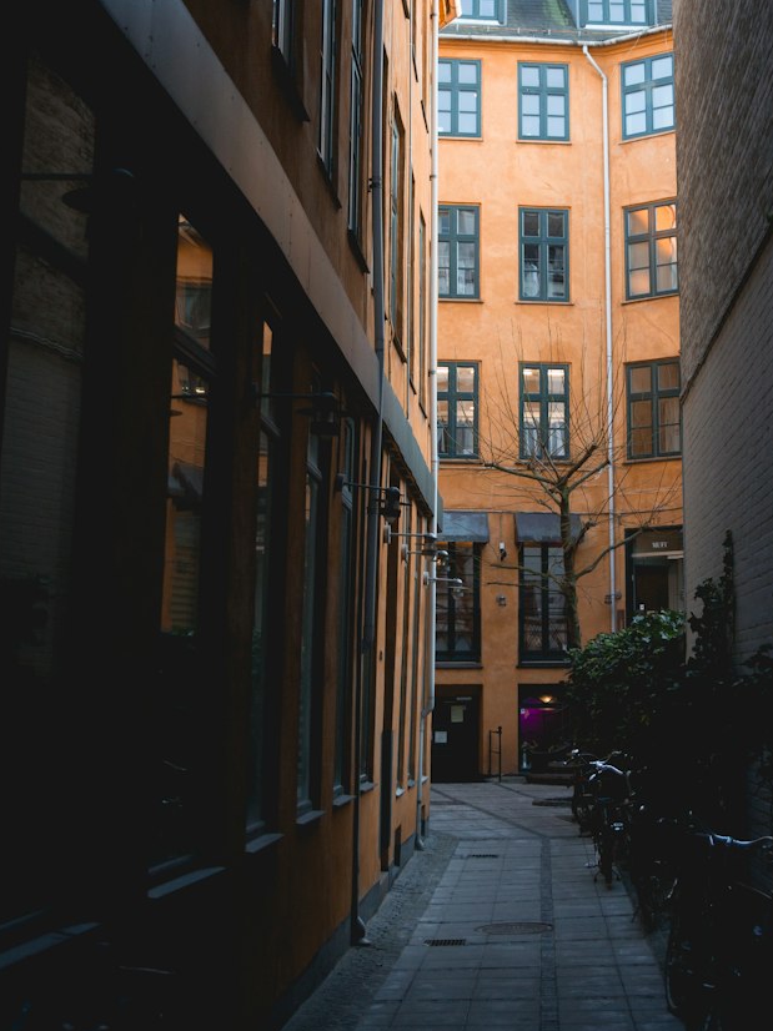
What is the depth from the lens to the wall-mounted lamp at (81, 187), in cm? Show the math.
Opposite edges: (30, 186), (136, 176)
Physical size across the view ≈ 34.2 cm
Size in the image = sqrt((136 - 30)^2 + (186 - 176)^2) = 106 px
Focal length ≈ 1600 px
Distance = focal length * physical size / size in the image = 1600 * 34.2 / 106 = 516.2 cm
